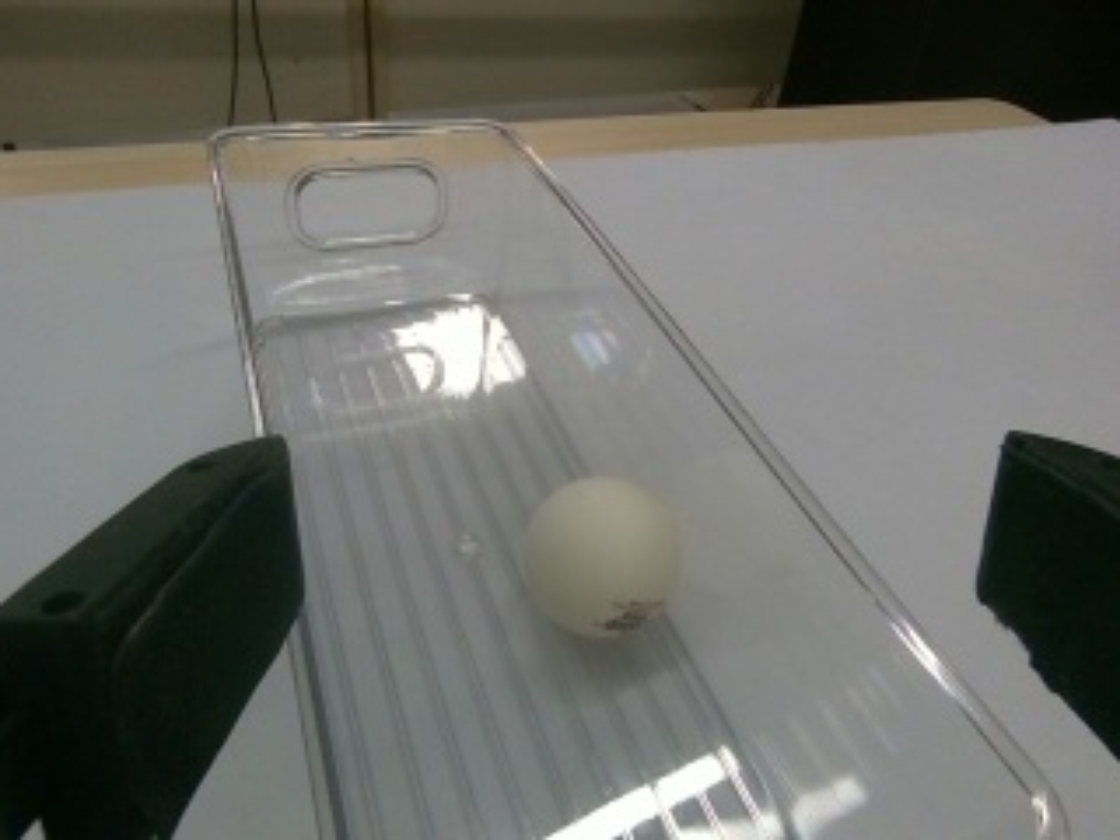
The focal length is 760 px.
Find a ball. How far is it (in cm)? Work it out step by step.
Position in the image: (603, 558)
Edges: (602, 477), (602, 635)
Span in the image = 635 - 477 = 158 px
Actual span ≈ 3.9 cm
Distance from the camera = focal length · actual span / span in the image = 760 · 3.9 / 158 = 18.8 cm
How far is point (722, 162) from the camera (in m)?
0.443
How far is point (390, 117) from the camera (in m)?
1.479
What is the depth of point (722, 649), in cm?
20.8
